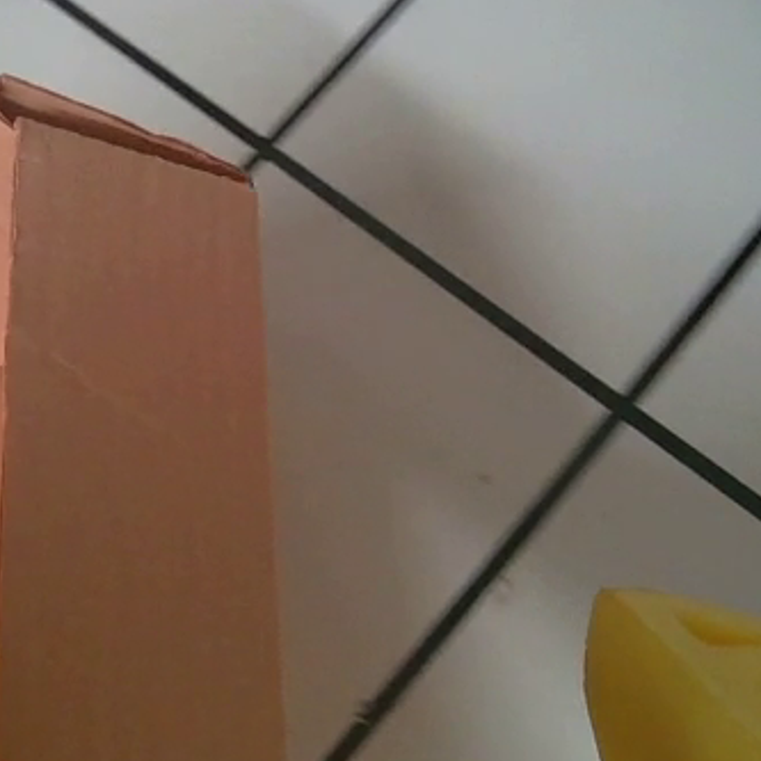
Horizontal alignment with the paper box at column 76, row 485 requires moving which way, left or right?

left

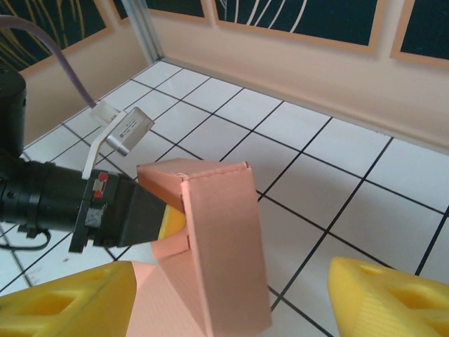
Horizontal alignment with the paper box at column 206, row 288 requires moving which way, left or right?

left

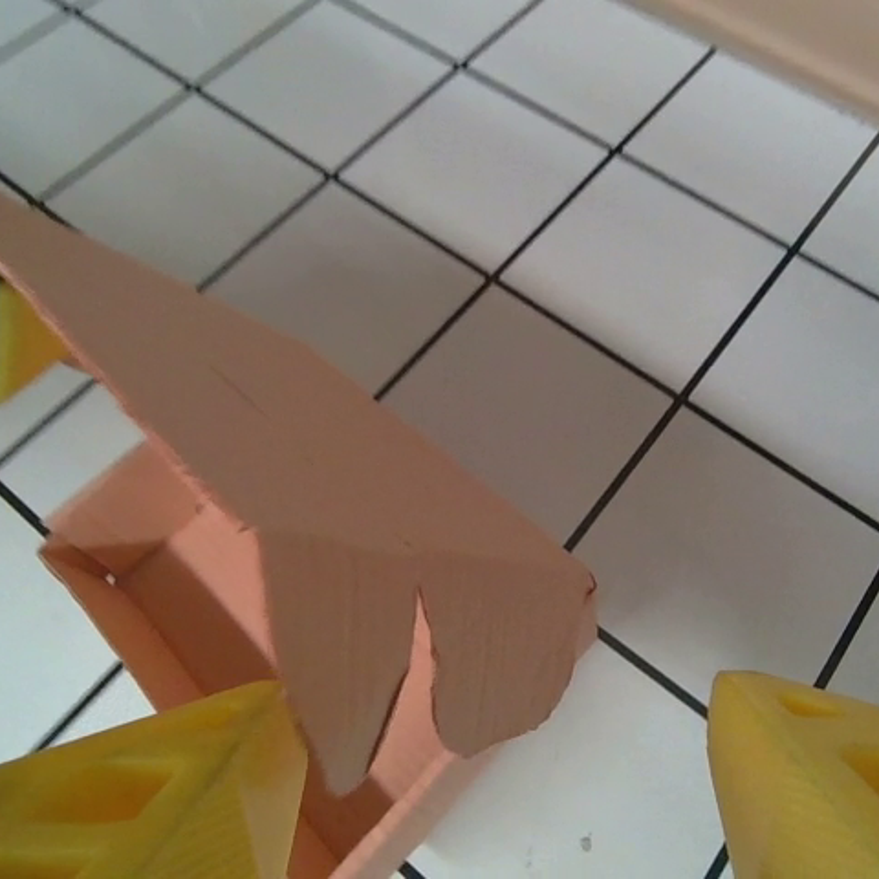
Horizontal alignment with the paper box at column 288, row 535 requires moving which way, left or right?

left

